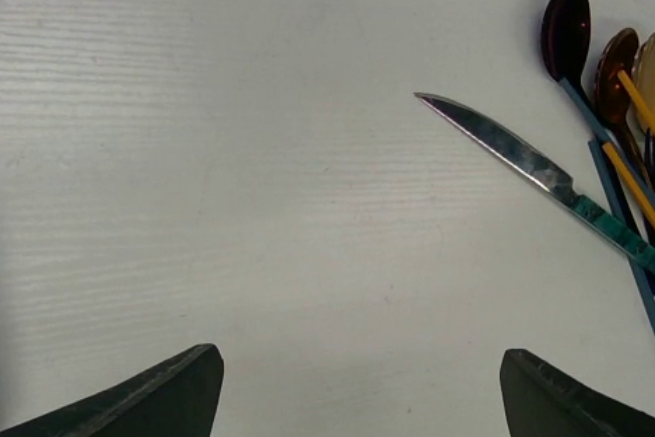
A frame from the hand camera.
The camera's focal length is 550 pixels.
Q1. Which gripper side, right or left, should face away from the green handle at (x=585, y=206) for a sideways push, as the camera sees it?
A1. left

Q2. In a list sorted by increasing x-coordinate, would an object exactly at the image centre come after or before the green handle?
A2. before

